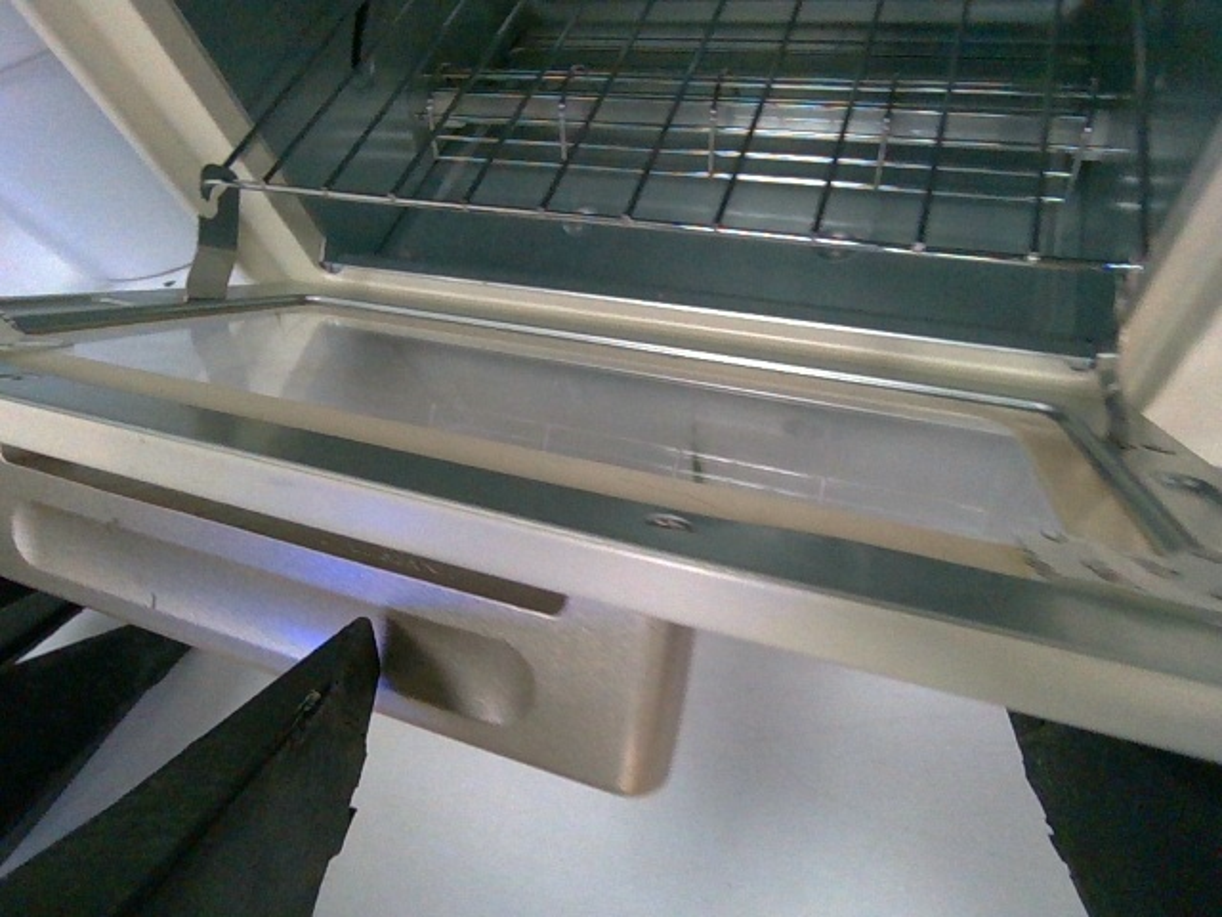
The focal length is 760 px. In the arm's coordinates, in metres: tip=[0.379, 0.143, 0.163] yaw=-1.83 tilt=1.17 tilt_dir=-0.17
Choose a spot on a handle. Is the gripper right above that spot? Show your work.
Handle: pixel (480, 652)
Where the gripper would land: (671, 638)
Error right in the picture ~ -0.024 m
Error up in the picture ~ -0.003 m
Picture right, in the arm's axes = (cos(yaw), sin(yaw)) = (cos(-1.83), sin(-1.83)) = (-0.256, -0.967)
Picture up, in the arm's axes = (-sin(yaw), cos(yaw)) = (0.967, -0.256)
Move = error right * picture right + error up * picture up = -0.024 * (-0.256, -0.967) + (-0.003) * (0.967, -0.256) = (0.003, 0.024) m
New position = tip + move = (0.379, 0.143) + (0.003, 0.024) = (0.382, 0.167) m
Length of the move = sqrt(0.003**2 + 0.024**2) = 0.024 m
Lined up (within 0.02 m)? 0.024 >= 0.02, so no
